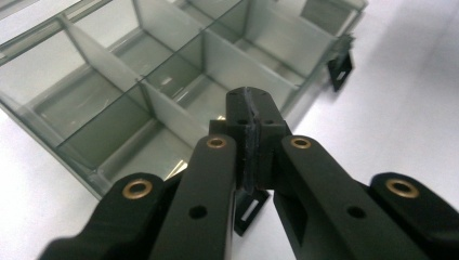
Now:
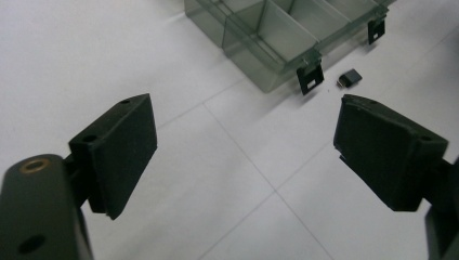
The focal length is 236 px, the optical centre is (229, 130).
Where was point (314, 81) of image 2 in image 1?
[255, 200]
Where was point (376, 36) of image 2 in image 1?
[343, 74]
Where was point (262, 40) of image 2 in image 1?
[166, 128]
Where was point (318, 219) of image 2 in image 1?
out of view
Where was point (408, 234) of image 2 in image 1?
out of view
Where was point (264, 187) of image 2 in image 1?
out of view
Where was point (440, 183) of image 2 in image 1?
on the gripper
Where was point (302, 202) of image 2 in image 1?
out of view
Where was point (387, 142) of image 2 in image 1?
on the gripper
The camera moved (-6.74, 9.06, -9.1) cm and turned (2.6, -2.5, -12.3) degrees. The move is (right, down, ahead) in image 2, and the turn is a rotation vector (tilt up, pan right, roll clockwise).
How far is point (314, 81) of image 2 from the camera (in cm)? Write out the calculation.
Same point in image 1: (255, 200)
Lens distortion: small
Corrected for the turn = (255, 200) rotated by (-2.6, 2.5, 12.3) degrees = (249, 217)
Parallax in y = 217 − 81 = 136 px
Pixels from centre = 217 − 130 = 87 px
Depth = (focal length × move down − pixels from centre × move ahead) ÷ parallax = (236 × 9.06 − 87 × (-9.1)) ÷ 136 = (2138.16 − (-791.7)) ÷ 136 = 2929.86 ÷ 136 = 21.5 cm
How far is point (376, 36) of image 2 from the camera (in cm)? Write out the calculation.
Same point in image 1: (343, 74)
Lens distortion: small
Corrected for the turn = (343, 74) rotated by (-2.6, 2.5, 12.3) degrees = (363, 111)
Parallax in y = 111 − 36 = 75 px
Pixels from centre = 111 − 130 = -19 px
Depth = (focal length × move down − pixels from centre × move ahead) ÷ parallax = (236 × 9.06 − (-19) × (-9.1)) ÷ 75 = (2138.16 − 172.9) ÷ 75 = 1965.26 ÷ 75 = 26.2 cm
